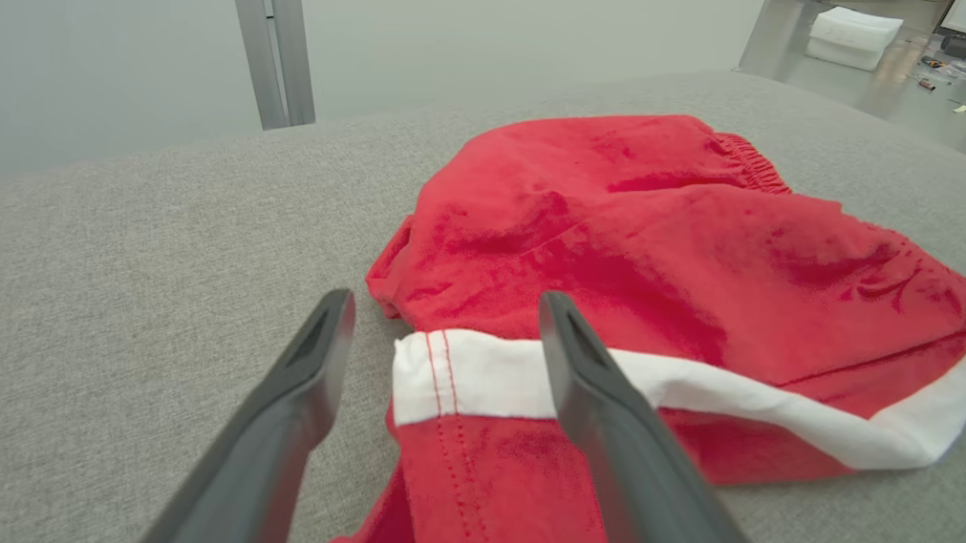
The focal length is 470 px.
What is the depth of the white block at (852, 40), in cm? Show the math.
True span: about 24.5 cm
Endpoints: (847, 66), (858, 11)
Span in the image = sqrt((858 - 847)^2 + (66 - 11)^2) = 56 px
Depth = focal length * true span / span in the image = 470 * 24.5 / 56 = 205.6 cm
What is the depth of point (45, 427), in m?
0.16
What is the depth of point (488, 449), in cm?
11.8
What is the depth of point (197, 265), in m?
0.23
